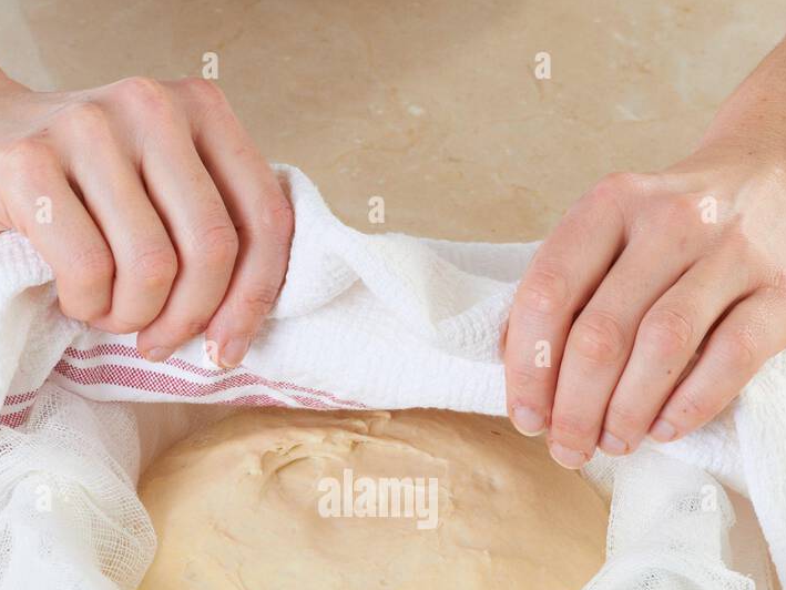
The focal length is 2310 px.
The depth of the bread dough is 853 millimeters.
The depth of pixel (88, 223) is 801 millimeters.
The depth of pixel (259, 235) is 816 millimeters.
The depth of pixel (747, 466) is 816 millimeters.
The depth of pixel (606, 255) is 804 millimeters.
Measured in 3D, the distance from pixel (259, 235) to the bread dough at (365, 537) is 119 millimeters.
The vector from pixel (606, 255) to pixel (88, 223) has a length of 181 millimeters.
